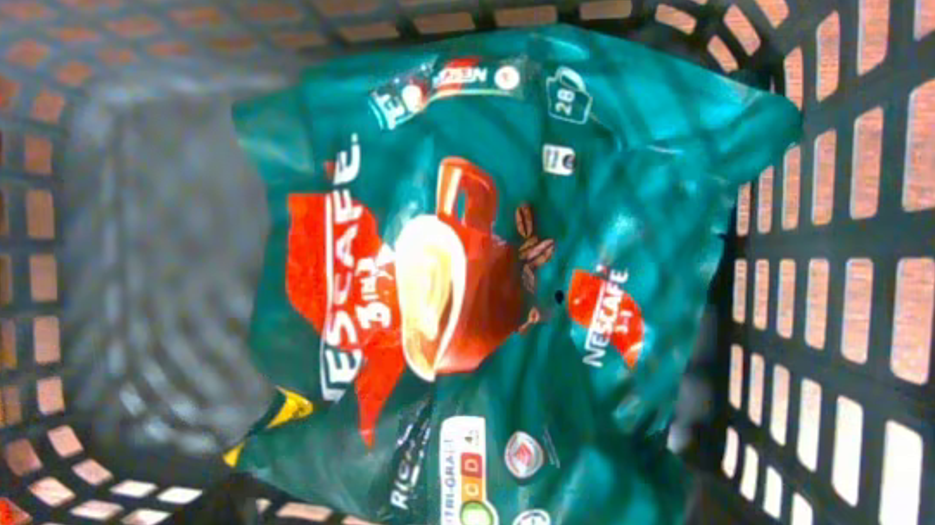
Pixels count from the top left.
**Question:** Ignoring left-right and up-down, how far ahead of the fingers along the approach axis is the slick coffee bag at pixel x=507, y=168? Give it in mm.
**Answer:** 124 mm

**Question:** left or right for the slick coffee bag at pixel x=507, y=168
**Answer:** Right

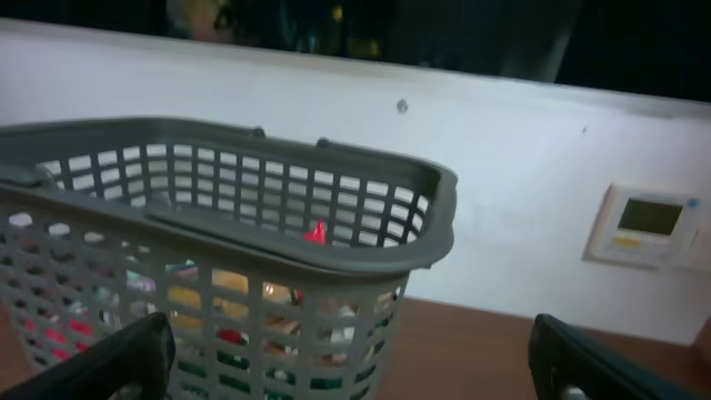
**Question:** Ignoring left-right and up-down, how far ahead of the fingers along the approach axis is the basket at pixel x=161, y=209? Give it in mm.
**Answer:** 112 mm

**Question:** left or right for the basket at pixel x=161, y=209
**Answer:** Left

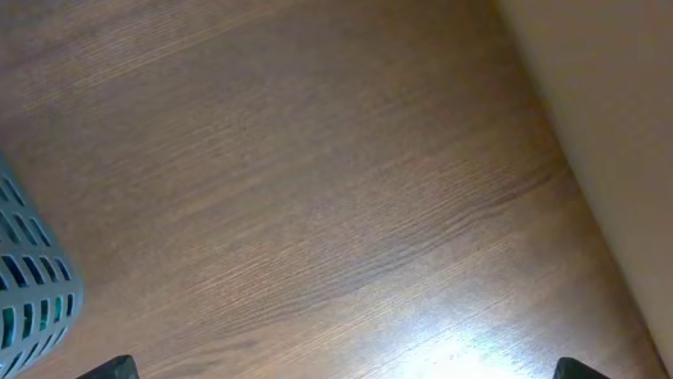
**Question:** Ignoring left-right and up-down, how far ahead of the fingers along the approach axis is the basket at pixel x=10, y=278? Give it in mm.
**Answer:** 137 mm

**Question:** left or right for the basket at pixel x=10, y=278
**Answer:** Left

